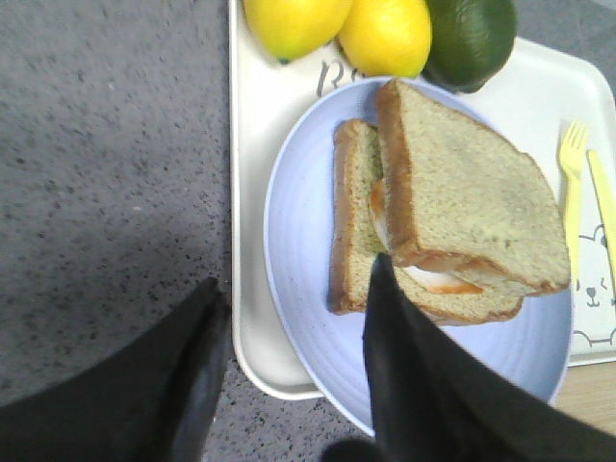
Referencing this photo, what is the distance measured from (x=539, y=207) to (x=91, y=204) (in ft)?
0.858

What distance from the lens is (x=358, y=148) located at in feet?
0.898

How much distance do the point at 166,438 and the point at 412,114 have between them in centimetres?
22.4

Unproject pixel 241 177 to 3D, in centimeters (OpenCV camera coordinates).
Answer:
(-3.9, -1.8, 26.8)

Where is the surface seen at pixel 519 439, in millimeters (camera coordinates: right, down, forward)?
(27, 30, 62)

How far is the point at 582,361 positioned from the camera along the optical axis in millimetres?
358

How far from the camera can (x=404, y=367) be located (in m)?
0.095

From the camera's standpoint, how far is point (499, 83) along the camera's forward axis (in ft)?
1.322

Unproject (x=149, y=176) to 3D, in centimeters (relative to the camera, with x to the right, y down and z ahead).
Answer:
(-8.2, -1.7, 24.5)

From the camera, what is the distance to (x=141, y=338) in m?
0.089

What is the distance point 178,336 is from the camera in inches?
3.53

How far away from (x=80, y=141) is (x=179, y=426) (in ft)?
0.624

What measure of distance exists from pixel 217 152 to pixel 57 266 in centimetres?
9.9

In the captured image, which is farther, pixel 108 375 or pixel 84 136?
pixel 84 136

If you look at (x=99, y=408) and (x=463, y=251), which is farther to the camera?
(x=463, y=251)

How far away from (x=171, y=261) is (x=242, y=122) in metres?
0.090

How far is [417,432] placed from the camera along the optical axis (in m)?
0.085

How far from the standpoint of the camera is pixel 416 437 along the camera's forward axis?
0.085 meters

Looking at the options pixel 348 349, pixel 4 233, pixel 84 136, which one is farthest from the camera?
pixel 348 349

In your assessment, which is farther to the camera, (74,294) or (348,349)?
(348,349)

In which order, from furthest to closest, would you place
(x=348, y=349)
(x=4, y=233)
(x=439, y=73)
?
(x=439, y=73)
(x=348, y=349)
(x=4, y=233)

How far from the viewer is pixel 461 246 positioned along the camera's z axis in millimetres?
239

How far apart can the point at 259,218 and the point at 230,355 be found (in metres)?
0.075
